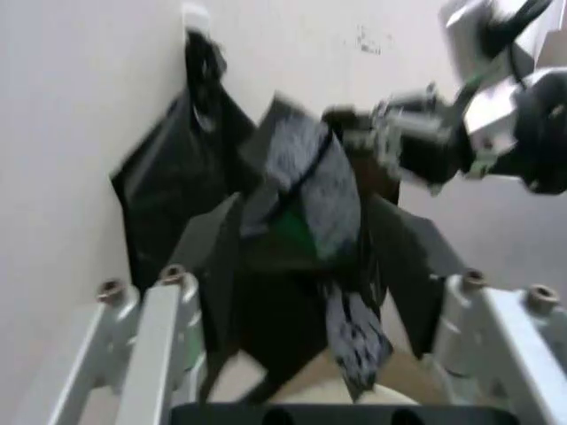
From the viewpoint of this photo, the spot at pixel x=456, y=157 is 22 centimeters away.
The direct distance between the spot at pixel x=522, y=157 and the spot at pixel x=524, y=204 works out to 47 centimeters.
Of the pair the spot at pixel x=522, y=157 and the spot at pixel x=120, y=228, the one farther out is the spot at pixel x=120, y=228.
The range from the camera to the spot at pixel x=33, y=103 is 34 centimeters.
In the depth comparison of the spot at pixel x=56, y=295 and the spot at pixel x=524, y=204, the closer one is the spot at pixel x=56, y=295.
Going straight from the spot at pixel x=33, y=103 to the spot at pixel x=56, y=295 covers 18 centimeters.
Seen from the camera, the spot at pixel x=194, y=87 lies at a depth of 46 centimeters.
